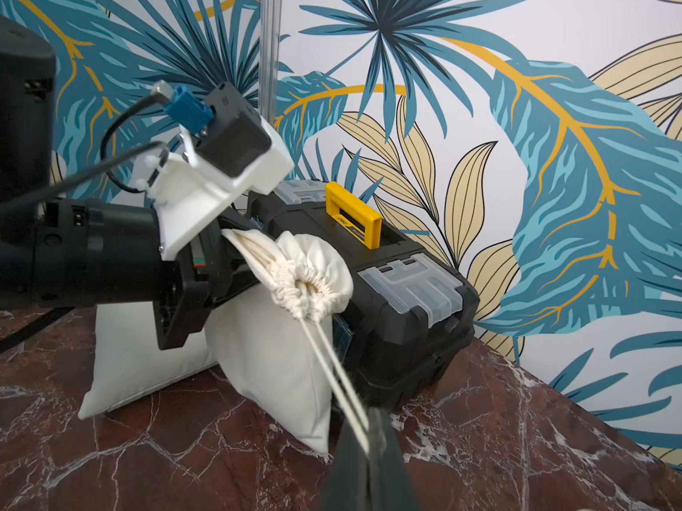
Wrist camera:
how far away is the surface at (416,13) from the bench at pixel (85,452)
75 cm
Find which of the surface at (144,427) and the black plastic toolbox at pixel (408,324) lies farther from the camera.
The surface at (144,427)
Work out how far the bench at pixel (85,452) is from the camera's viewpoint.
35 cm
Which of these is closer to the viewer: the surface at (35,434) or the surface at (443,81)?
The surface at (35,434)
